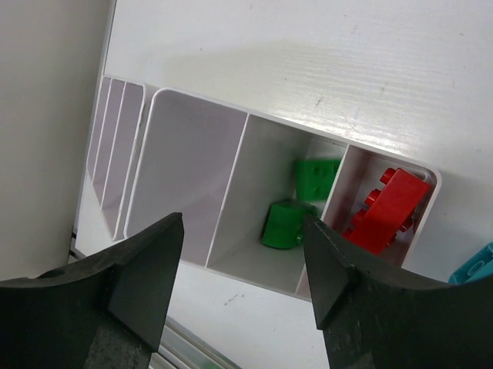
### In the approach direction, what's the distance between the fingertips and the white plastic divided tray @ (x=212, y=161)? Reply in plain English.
7.4 centimeters more.

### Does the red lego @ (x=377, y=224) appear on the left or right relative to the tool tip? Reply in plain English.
Looks like right.

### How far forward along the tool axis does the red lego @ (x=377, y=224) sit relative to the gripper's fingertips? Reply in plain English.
1.2 centimeters more.

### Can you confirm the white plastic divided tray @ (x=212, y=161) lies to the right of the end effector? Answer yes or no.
No

